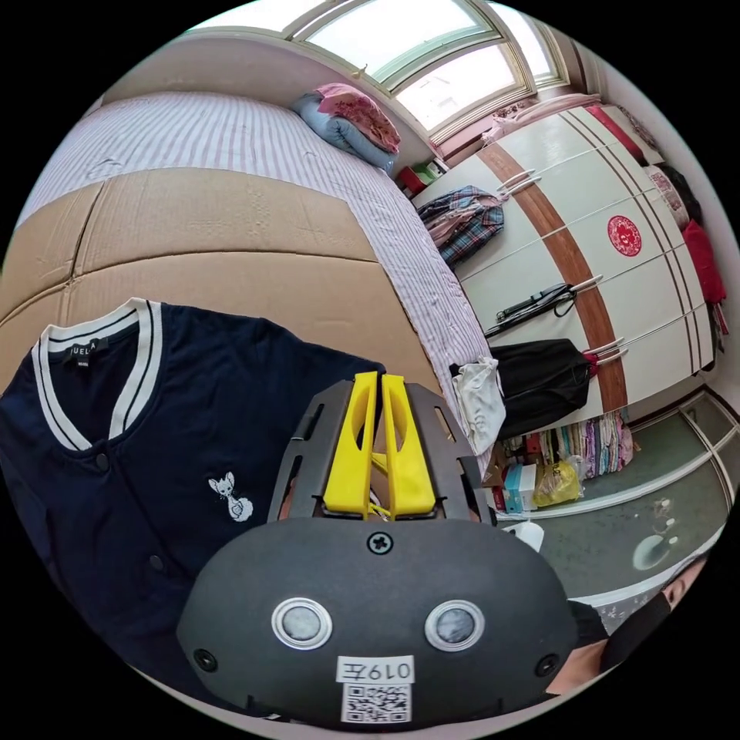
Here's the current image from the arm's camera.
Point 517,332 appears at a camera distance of 6.3 feet.
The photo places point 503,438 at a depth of 6.7 feet.
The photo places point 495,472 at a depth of 7.4 feet.
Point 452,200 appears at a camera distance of 5.7 feet.
